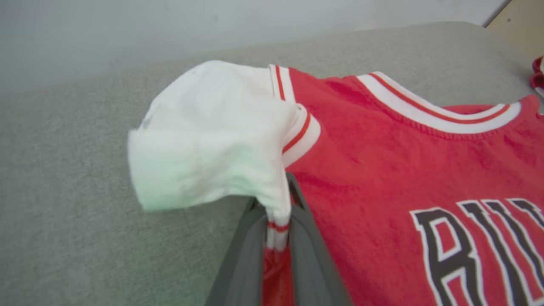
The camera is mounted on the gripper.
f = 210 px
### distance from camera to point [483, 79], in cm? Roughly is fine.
24 cm.

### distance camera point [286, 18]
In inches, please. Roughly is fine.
Depth: 19 in.

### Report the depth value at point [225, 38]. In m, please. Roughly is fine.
Close to 0.45 m.

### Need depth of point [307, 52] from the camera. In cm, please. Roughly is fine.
Roughly 21 cm from the viewpoint.

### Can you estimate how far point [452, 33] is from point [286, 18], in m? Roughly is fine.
I'd say 0.33 m.

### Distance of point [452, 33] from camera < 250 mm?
no

